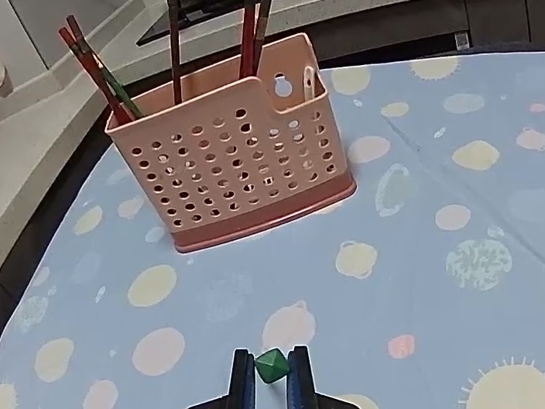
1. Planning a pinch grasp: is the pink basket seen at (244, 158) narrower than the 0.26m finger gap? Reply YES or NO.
YES
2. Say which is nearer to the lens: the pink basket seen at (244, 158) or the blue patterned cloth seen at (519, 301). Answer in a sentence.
Pretty sure it's the blue patterned cloth.
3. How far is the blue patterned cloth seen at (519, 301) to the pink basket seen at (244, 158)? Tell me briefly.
Approximately 0.249m.
